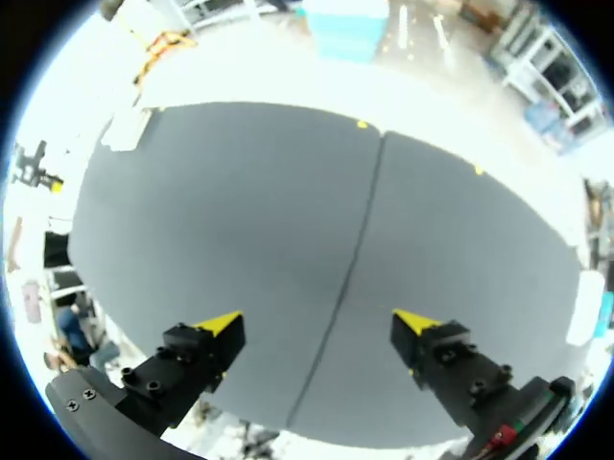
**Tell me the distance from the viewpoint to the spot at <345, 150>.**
33.7 cm

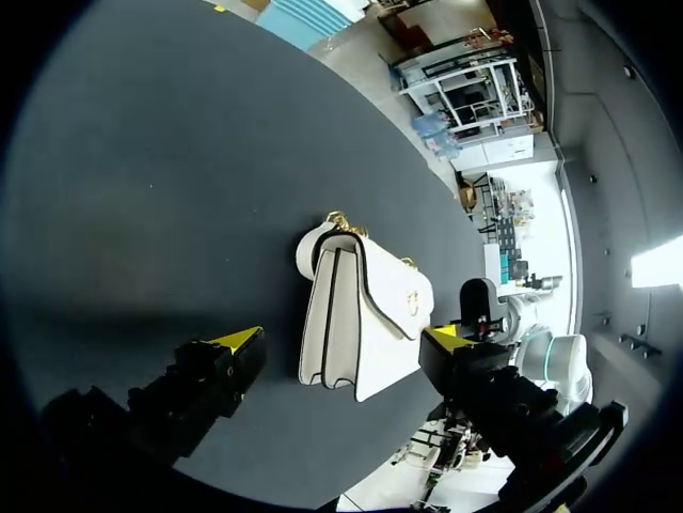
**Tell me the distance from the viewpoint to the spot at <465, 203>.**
450.2 cm

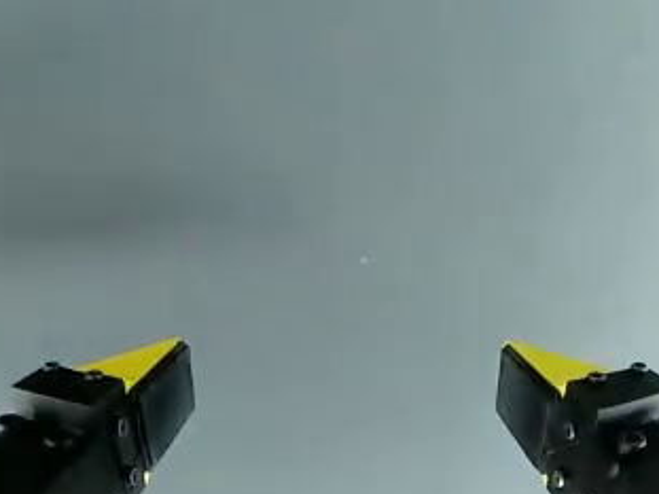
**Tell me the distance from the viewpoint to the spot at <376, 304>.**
27.5 cm

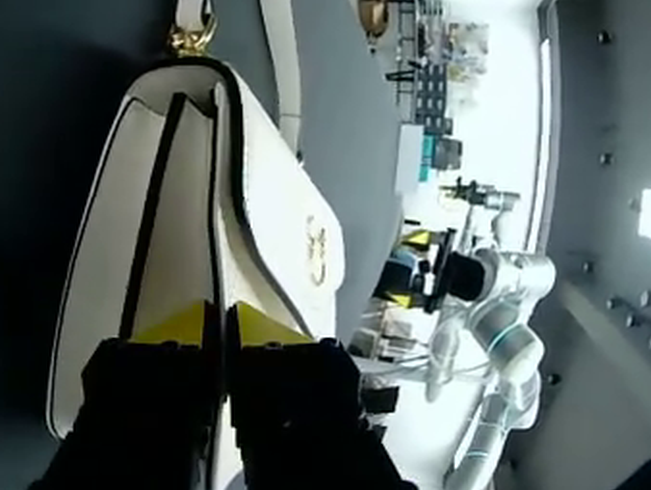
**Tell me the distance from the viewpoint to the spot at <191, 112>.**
12.6 cm

